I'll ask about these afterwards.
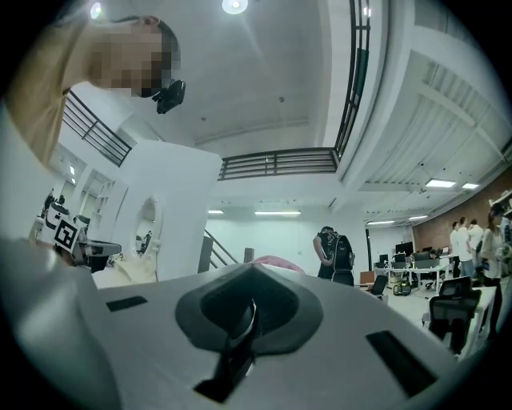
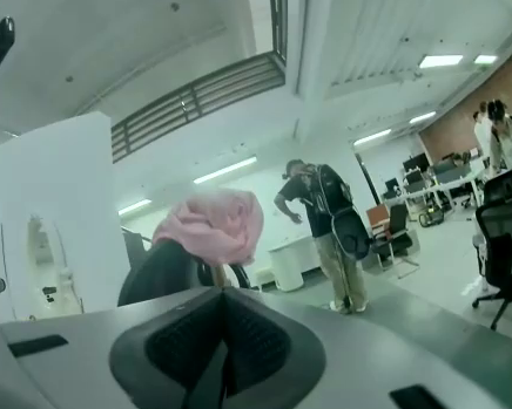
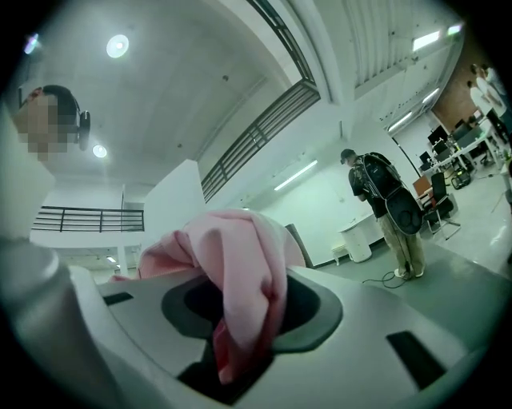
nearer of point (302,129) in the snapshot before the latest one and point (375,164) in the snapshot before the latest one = Point (302,129) in the snapshot before the latest one
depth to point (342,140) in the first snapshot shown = 7.6 feet
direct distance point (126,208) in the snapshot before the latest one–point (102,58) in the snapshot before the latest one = 13.3 feet
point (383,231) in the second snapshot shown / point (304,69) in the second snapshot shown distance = 9.7 feet
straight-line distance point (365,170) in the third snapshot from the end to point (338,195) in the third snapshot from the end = 3.3 feet
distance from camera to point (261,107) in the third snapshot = 14.1 feet
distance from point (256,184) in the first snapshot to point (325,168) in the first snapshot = 5.6 feet
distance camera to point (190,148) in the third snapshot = 16.9 feet
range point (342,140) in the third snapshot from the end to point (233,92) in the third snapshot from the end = 13.4 feet
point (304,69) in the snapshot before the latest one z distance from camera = 6.1 feet
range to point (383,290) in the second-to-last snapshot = 6.2 feet
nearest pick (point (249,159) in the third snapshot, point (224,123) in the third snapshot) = Point (249,159) in the third snapshot
